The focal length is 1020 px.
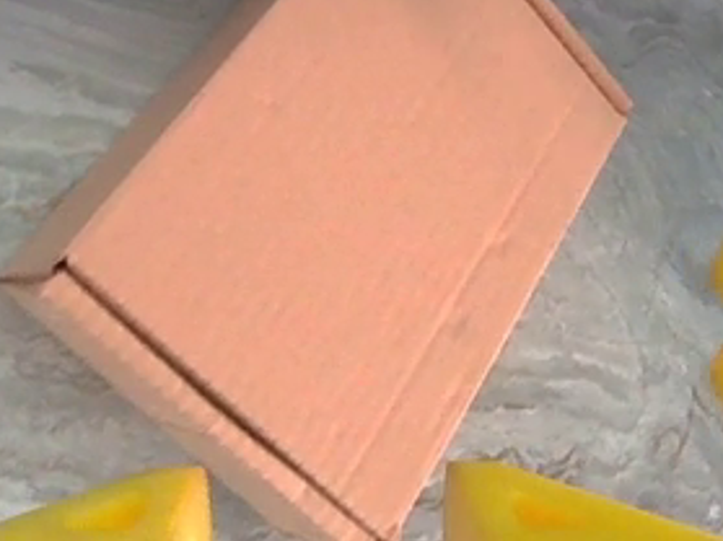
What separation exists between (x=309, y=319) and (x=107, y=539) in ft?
0.517

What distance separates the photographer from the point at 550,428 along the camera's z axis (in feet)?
1.081

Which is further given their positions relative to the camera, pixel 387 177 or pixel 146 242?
pixel 387 177

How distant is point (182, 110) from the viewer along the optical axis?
0.222 meters

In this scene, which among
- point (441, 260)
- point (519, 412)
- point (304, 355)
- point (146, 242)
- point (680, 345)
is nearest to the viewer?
point (146, 242)

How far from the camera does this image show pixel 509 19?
0.899 ft

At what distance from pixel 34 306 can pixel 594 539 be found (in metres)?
0.169

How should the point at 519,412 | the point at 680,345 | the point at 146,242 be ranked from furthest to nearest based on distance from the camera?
the point at 680,345, the point at 519,412, the point at 146,242

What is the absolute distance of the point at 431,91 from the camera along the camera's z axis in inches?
10.13

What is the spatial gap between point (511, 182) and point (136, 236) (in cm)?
10.6

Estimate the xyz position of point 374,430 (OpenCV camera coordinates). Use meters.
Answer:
(0.003, 0.037, 0.243)

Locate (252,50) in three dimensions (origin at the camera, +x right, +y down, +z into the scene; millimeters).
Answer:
(-25, -50, 229)

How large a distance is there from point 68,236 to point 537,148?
0.131 m

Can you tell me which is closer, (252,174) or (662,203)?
(252,174)

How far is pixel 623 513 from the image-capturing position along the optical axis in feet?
0.269

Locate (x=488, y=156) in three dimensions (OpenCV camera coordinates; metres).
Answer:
(0.033, -0.030, 0.267)

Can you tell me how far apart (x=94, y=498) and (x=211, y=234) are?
140 mm

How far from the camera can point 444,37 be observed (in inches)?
10.24

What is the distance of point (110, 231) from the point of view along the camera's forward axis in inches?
8.22

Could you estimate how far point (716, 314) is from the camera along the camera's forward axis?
37.8 centimetres

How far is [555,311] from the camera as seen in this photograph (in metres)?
0.334

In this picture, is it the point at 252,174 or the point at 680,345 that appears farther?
the point at 680,345

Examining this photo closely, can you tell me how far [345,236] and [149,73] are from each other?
69mm
